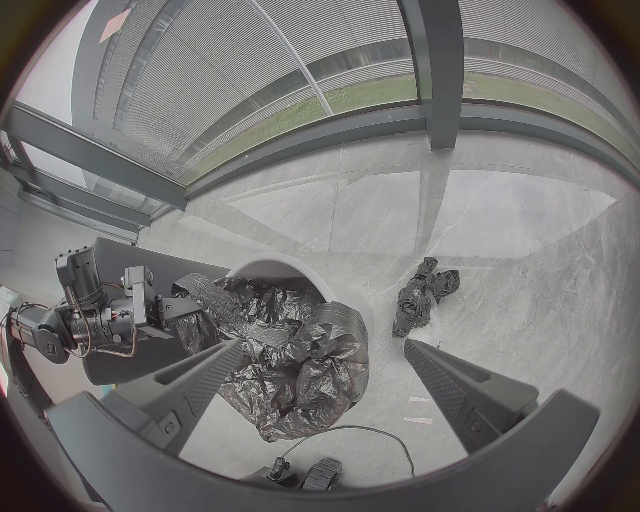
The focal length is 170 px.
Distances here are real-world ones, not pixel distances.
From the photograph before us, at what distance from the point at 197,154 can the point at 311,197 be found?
0.672m

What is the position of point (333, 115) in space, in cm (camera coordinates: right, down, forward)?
(4.8, -46.2, 47.4)

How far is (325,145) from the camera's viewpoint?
534mm

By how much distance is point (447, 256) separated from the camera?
31.7cm

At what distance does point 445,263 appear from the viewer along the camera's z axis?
0.316 m

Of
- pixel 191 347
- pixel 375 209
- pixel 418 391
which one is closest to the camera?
pixel 191 347

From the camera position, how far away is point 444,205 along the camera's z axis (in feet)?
1.108

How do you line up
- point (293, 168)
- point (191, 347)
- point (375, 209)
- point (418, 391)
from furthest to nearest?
point (293, 168)
point (375, 209)
point (418, 391)
point (191, 347)

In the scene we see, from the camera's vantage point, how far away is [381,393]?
0.305 metres

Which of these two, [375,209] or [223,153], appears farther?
[223,153]

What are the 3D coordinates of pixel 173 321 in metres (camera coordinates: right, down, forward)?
(-0.182, 0.082, 0.166)

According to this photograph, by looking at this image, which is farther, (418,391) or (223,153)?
(223,153)

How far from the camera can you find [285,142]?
1.893 ft

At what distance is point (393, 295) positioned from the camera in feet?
1.156

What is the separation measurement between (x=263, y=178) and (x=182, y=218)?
844 millimetres

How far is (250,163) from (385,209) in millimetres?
596

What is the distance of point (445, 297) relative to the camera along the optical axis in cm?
30.1

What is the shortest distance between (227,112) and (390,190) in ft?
1.968

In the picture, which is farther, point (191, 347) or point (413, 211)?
point (413, 211)

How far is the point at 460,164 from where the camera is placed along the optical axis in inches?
13.06

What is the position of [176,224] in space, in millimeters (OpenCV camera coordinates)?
(-1085, -231, 1068)

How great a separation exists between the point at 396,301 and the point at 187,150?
103.8 cm

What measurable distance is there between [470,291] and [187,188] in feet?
5.122
